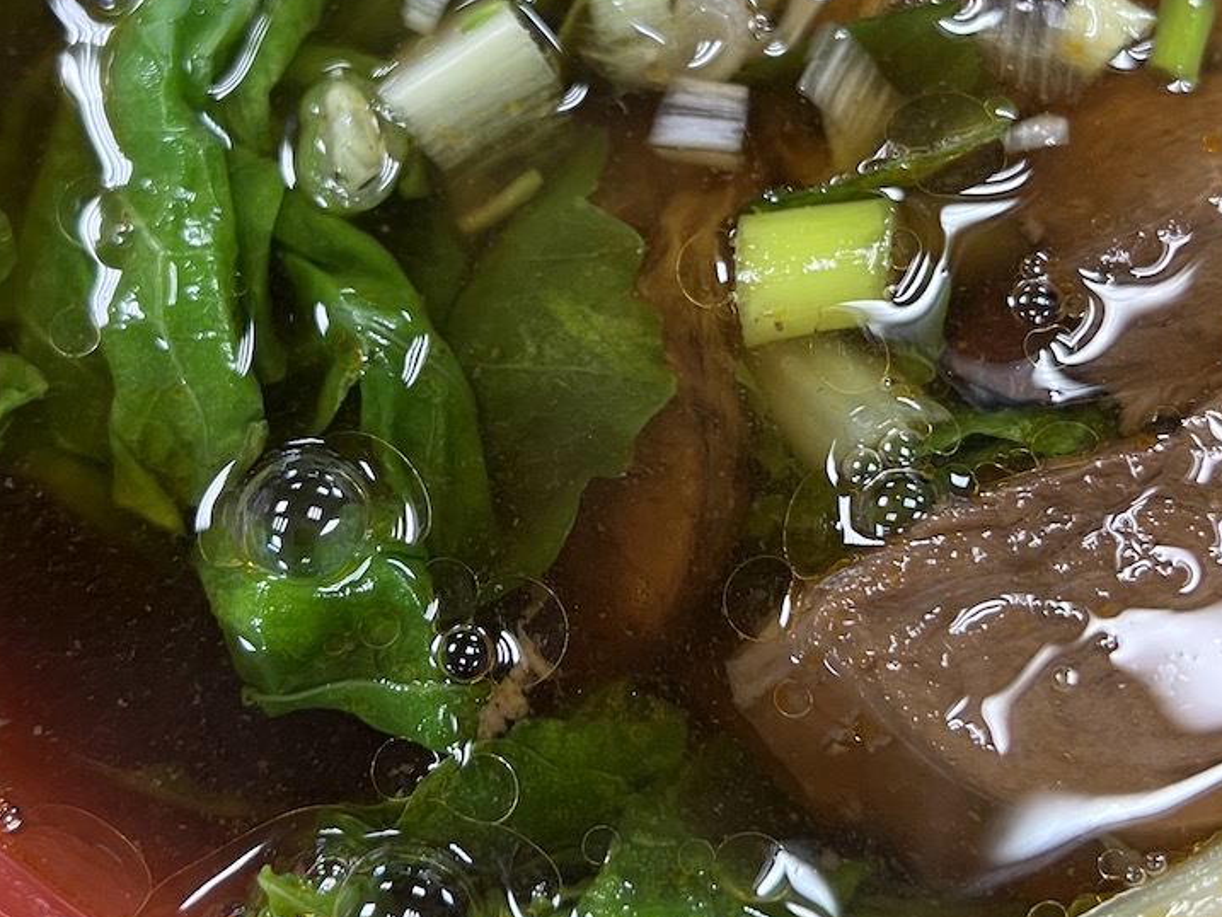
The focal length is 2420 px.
<question>How far away from the viewer does the sliced beef located at (x=1130, y=619) sit? [millimetres]</question>
<answer>195 millimeters.</answer>
<question>For this image, is the green leafy vegetable located at (x=210, y=96) less than 300 millimeters away from the camera? Yes or no?</question>
<answer>Yes.</answer>
<question>The lettuce leaf located at (x=558, y=355) is how far from the camera? [millimetres]</question>
<answer>195 millimeters.</answer>
<question>How far is the green leafy vegetable located at (x=210, y=96) to the sliced beef located at (x=1130, y=619)? [millimetres]</question>
<answer>86 millimeters.</answer>
<question>what is distance of the spot at (x=658, y=336) to the camera
[millimetres]</question>
<answer>197 millimeters.</answer>
<question>Judge whether the spot at (x=82, y=566) lies more than 90 millimeters away from the camera. Yes or no?</question>
<answer>Yes.</answer>
